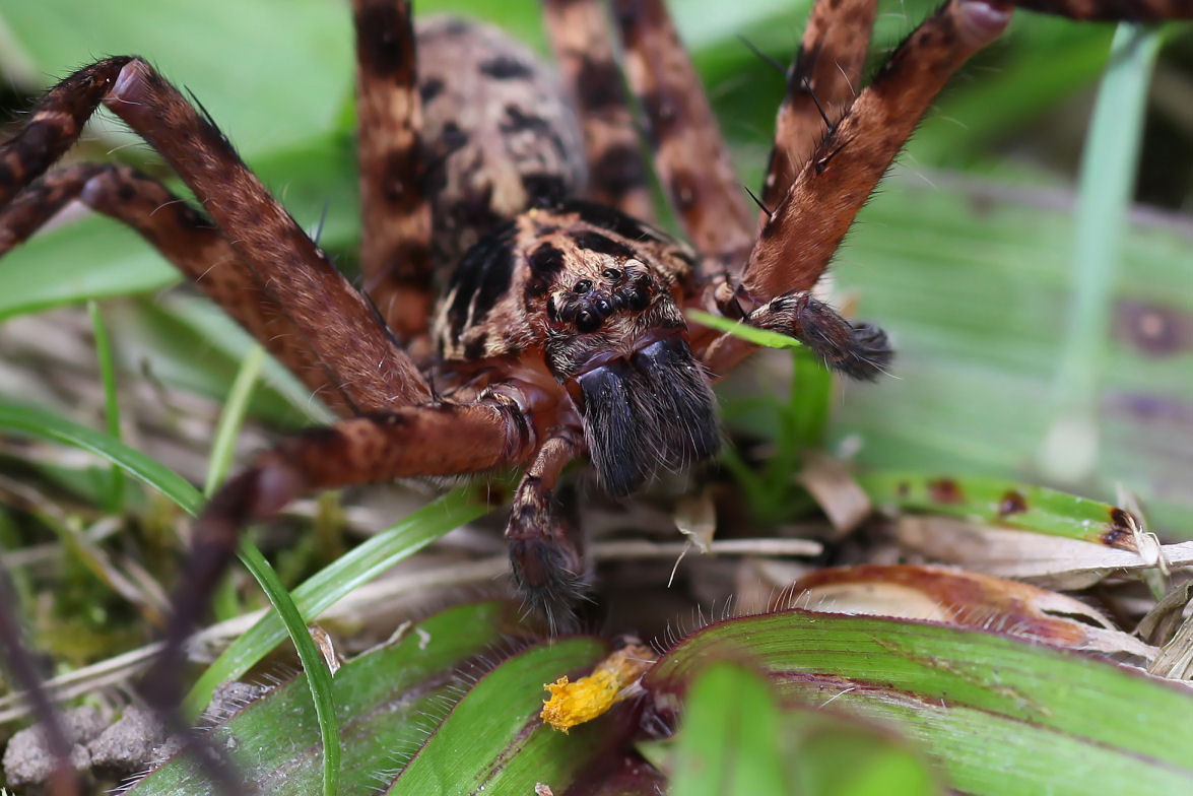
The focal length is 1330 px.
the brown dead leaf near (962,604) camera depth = 5.6 cm
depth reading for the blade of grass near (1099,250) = 5.4 cm
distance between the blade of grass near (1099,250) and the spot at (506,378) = 2.6 cm
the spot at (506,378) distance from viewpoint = 6.2 cm
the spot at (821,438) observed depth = 6.7 cm
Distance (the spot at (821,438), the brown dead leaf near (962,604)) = 1.4 cm
